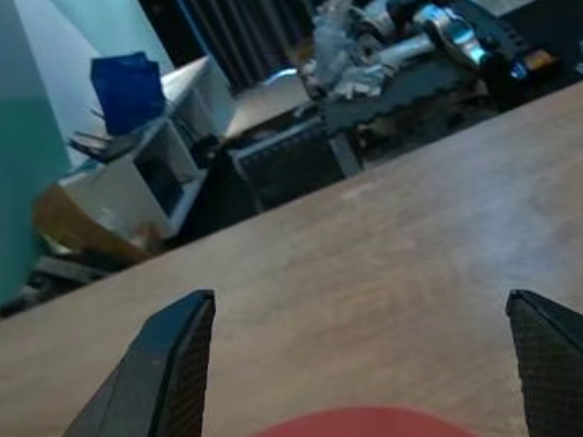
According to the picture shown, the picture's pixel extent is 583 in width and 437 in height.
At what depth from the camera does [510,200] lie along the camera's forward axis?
0.447 m

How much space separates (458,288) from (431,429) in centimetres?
12.3

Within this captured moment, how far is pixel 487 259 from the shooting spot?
40.2cm

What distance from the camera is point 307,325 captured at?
1.424ft

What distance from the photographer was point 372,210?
53.1cm

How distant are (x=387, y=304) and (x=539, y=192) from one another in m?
0.132

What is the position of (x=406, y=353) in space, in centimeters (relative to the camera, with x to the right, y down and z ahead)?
(6.5, 7.5, 36.3)

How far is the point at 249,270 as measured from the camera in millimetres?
548

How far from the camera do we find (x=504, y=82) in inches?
54.29

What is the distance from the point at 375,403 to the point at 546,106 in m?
0.328

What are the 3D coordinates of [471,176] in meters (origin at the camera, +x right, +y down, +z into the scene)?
(0.140, -0.033, 0.503)

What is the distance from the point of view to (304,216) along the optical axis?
58.7cm

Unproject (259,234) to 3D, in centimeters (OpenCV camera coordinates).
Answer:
(-2.9, 1.5, 60.1)

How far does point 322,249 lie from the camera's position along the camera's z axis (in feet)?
1.692

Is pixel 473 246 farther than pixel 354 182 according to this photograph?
No

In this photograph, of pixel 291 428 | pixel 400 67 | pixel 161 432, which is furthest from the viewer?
pixel 400 67

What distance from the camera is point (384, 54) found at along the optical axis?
65.01 inches

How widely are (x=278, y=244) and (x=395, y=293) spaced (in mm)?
167

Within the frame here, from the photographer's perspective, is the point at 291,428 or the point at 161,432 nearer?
the point at 161,432

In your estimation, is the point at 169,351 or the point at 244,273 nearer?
the point at 169,351

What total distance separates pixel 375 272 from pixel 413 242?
0.035 meters

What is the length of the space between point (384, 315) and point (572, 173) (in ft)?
0.539

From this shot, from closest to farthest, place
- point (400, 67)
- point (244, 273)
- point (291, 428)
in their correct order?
1. point (291, 428)
2. point (244, 273)
3. point (400, 67)
